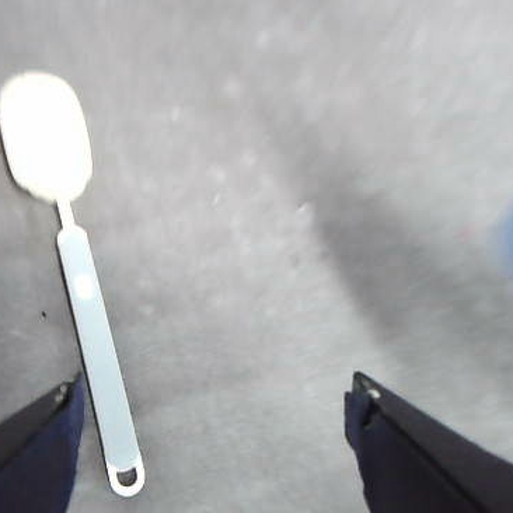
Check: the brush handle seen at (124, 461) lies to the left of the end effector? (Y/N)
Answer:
Y.
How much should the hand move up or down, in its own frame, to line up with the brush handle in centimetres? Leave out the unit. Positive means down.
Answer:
+14.6
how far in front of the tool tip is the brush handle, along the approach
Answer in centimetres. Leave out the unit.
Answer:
17.0
